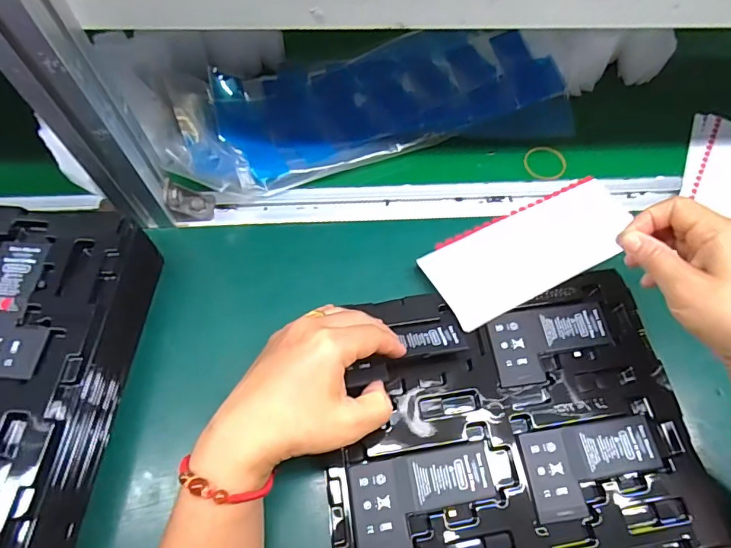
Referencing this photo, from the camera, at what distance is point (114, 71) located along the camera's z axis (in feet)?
1.43

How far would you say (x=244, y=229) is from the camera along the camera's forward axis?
46.8 centimetres

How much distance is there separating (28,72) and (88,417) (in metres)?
0.23

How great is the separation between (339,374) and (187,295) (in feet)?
0.66

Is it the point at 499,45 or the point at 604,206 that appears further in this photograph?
the point at 499,45

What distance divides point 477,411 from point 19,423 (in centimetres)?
31.5

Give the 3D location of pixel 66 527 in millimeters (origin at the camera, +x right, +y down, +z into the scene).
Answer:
(-200, 171, 331)

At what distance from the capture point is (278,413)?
28.1 centimetres

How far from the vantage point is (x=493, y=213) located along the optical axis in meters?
0.46

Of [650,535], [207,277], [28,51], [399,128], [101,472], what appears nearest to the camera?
[28,51]

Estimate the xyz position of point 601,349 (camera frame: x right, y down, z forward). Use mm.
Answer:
(197, 63, 386)

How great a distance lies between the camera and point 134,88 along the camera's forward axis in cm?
44.4

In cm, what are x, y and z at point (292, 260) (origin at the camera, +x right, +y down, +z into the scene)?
(-6.7, -1.2, 44.9)

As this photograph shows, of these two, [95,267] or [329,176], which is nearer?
[95,267]

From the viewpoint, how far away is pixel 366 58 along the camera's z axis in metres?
0.55

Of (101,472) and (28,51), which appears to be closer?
(28,51)

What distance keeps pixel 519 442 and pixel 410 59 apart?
424mm

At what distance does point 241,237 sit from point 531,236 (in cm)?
27.4

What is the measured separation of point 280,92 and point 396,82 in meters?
0.12

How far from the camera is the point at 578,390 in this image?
0.37 m

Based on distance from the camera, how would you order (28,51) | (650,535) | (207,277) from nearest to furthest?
(28,51) → (650,535) → (207,277)

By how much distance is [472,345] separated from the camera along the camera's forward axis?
390 mm

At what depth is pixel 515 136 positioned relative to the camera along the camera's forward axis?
50.3cm
